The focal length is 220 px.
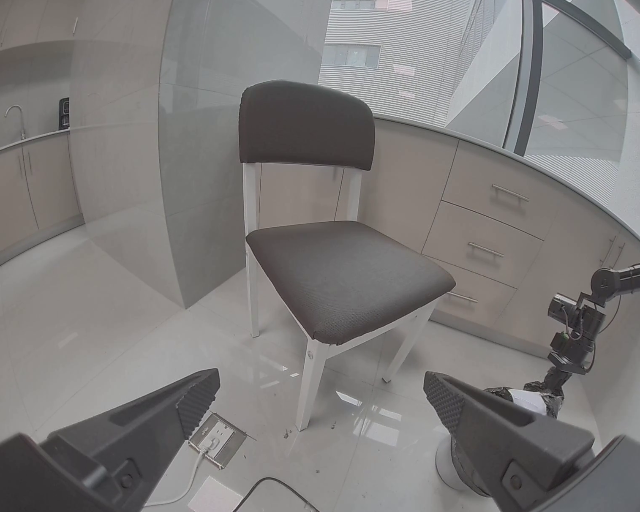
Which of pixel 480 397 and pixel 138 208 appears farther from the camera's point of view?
pixel 138 208

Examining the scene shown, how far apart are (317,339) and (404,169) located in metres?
0.685

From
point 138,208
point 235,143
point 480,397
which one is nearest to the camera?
point 480,397

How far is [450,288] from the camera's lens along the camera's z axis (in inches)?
17.14

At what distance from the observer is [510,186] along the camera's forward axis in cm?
59.5

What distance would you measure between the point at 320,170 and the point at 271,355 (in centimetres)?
71.9

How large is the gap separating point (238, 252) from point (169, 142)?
0.610 metres

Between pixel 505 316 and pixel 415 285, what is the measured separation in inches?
30.60

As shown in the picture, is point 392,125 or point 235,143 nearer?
point 392,125

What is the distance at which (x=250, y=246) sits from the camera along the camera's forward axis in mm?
488

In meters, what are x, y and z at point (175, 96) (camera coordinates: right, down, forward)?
(-0.407, -0.460, 0.471)

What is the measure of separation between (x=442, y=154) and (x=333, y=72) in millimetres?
1022

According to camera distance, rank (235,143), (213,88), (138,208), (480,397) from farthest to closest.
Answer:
(235,143)
(138,208)
(213,88)
(480,397)

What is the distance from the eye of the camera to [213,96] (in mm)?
595

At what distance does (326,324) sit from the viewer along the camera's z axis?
0.944 feet

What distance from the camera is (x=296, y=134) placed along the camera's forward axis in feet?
1.558

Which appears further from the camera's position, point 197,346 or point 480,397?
point 197,346

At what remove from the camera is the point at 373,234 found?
23.40 inches

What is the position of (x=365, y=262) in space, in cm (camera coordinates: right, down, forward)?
(9.4, 1.2, 44.4)

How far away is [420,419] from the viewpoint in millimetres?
553

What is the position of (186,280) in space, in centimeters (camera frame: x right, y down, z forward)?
(-51.3, 9.0, 75.6)

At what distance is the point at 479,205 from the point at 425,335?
590mm

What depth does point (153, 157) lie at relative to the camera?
20.32 inches
